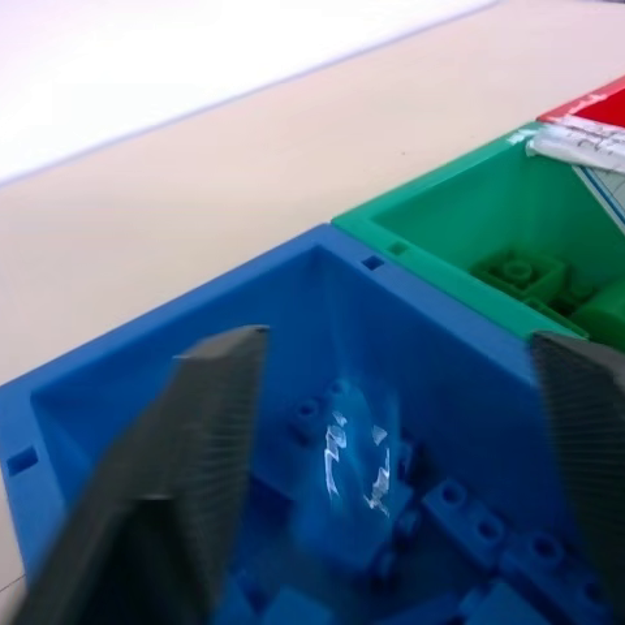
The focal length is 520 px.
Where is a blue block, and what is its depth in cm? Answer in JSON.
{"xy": [477, 530], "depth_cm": 15.3}
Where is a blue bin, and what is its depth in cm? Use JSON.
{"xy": [46, 429], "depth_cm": 13.2}
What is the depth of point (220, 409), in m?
0.073
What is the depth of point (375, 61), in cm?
60.7
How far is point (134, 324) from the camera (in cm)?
15.6
